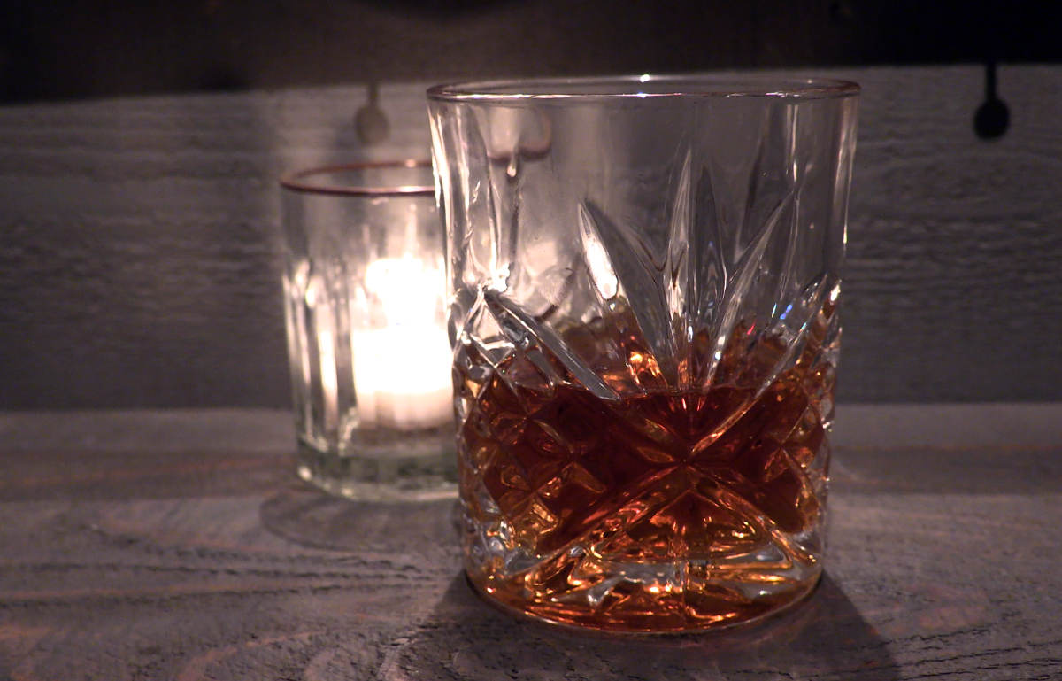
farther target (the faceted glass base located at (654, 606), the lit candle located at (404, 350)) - The lit candle
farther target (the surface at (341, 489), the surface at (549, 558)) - The surface at (341, 489)
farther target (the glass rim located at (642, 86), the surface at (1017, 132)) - The surface at (1017, 132)
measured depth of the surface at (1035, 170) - 42.6 cm
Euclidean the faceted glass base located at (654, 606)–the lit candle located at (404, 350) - 10.4 cm
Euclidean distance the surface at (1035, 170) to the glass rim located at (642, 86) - 13.8 cm
